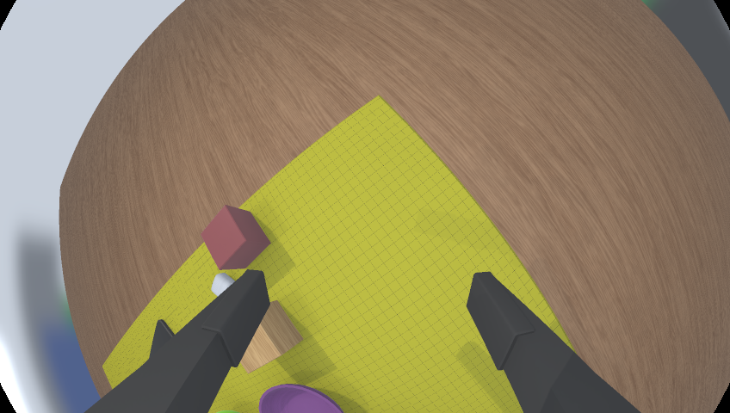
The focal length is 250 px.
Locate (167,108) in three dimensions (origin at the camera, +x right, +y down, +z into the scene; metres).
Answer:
(-1.658, -0.820, 1.549)

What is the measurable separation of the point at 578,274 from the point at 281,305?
1.27m

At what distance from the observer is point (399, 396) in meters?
0.19

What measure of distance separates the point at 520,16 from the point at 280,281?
1.97 meters

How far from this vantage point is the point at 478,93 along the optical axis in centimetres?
108.9

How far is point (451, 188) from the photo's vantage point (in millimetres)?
214

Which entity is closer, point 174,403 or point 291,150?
point 174,403

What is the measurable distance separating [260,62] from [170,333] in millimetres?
1678

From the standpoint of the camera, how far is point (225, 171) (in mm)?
1277

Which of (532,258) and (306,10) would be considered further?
(306,10)

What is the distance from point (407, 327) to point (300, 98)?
1.33m

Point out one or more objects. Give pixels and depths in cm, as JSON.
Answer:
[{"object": "block", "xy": [234, 238], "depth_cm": 19.8}, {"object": "charger", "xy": [221, 283], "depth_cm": 21.9}]

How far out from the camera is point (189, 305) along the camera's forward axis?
24.4 centimetres

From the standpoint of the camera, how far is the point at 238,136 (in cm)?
130.4

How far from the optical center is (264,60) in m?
1.39

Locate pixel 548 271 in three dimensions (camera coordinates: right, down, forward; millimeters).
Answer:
(818, 289, 890)

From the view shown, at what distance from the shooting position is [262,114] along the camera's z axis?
129.7cm

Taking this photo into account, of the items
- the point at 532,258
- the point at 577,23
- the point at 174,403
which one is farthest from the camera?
the point at 577,23
